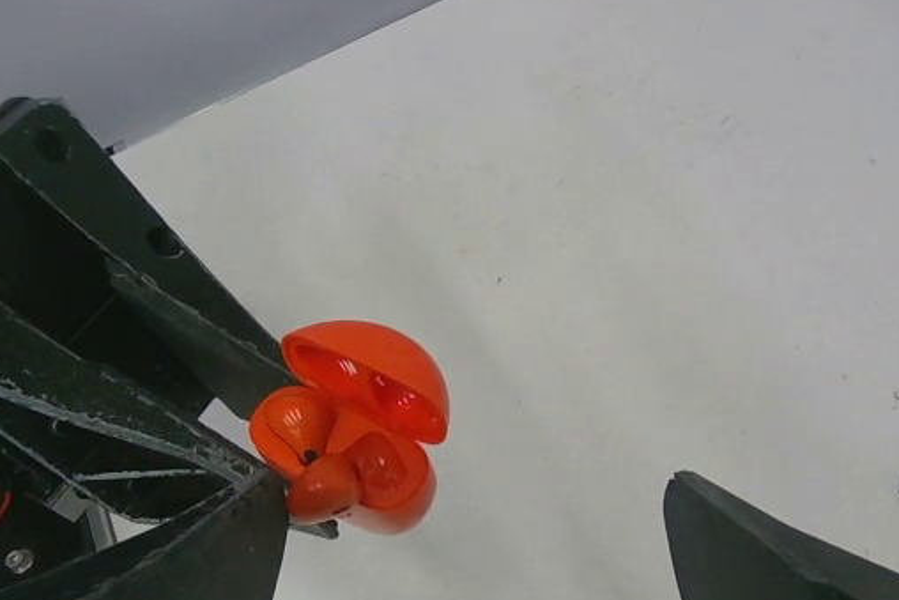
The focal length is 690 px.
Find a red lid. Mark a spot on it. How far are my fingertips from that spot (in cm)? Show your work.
Where the fingertips would meet: at (477, 486), depth ≈ 14.9 cm
Red lid: at (361, 363), depth ≈ 15.9 cm
Ahead = object depth - fingertip depth = 15.9 - 14.9 = 1.0 cm
Right of the fingertips ≈ -2.7 cm
Down from the fingertips ≈ -2.7 cm
Distance = √(ahead² + right² + down²) = √(1.0² + (-2.7)² + (-2.7)²) = 3.9 cm
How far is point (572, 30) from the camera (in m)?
0.546
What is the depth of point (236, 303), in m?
0.188
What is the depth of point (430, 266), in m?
0.452
